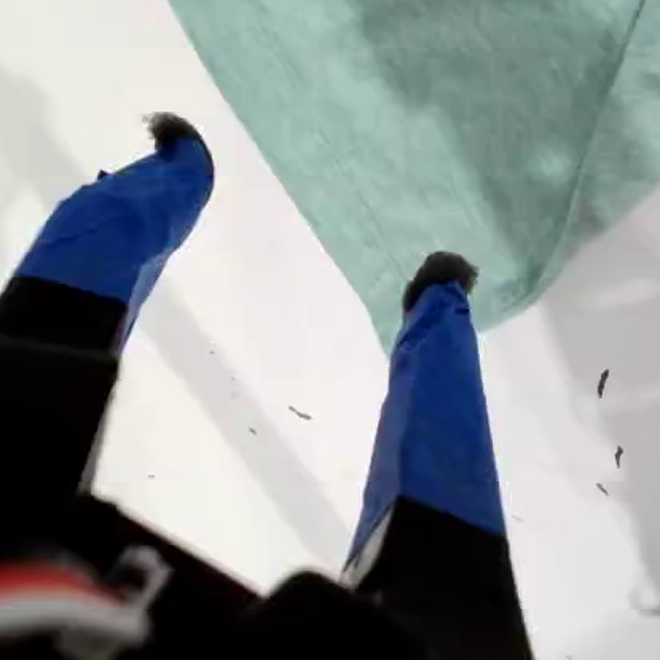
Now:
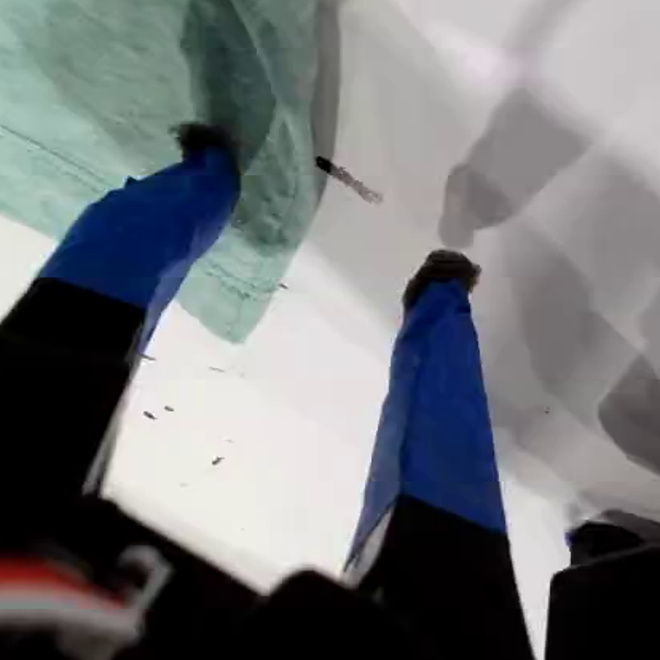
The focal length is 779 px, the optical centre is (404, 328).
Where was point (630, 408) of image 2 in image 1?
out of view
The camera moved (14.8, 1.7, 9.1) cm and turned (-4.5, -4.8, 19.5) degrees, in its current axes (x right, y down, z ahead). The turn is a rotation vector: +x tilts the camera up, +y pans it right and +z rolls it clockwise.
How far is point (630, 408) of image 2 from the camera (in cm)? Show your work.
Match in image 1: out of view, so can't triangulate
Depth ~ 19.6 cm
